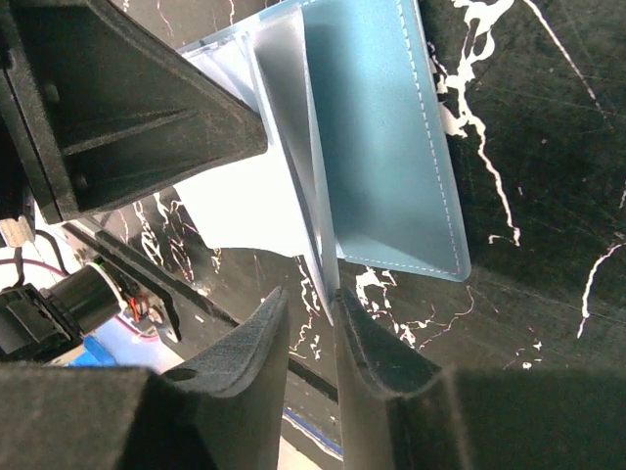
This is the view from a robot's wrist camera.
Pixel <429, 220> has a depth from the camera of 15 cm.
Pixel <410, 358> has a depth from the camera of 8 cm.
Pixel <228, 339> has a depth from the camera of 10 cm.
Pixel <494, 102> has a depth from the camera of 12 cm.
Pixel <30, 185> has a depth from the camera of 12 cm.
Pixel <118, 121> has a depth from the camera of 14 cm.
